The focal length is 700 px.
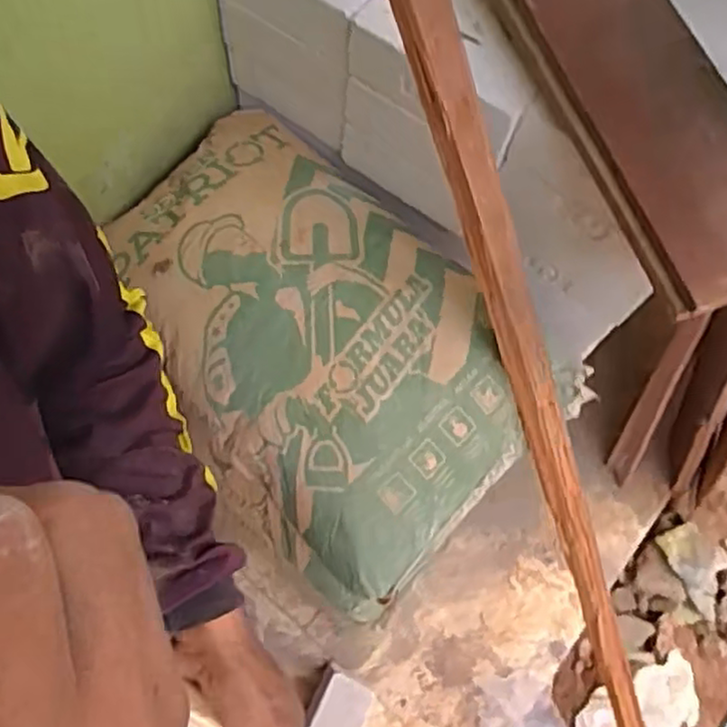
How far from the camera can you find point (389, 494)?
72.3 cm

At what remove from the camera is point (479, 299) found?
78.2cm

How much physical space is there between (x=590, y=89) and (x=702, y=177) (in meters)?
0.136

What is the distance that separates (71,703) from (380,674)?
138.4 centimetres

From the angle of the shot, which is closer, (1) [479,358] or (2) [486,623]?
(1) [479,358]

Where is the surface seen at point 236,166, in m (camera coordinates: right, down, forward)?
(-0.159, -0.246, 0.845)

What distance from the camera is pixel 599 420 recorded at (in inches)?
61.75

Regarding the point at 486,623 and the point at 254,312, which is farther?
the point at 486,623

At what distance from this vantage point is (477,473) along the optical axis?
0.758 metres

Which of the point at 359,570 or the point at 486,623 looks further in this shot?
the point at 486,623

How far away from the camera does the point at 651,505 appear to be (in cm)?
149.7

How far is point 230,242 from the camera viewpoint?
2.584ft

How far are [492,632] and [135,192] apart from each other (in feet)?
3.469

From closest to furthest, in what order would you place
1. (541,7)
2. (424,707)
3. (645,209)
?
(645,209) < (541,7) < (424,707)

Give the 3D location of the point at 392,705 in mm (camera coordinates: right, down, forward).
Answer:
(50, 641, 1346)

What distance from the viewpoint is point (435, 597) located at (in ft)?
4.698

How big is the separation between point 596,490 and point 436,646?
48.0 centimetres

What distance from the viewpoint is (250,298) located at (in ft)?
2.474

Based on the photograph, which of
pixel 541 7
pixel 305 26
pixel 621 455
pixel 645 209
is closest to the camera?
pixel 645 209

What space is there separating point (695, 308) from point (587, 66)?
0.249 meters

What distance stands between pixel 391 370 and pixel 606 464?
38.31 inches

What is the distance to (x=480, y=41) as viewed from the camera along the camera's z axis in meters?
0.717

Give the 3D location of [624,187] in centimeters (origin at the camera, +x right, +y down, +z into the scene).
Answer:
(21.7, -14.9, 60.6)
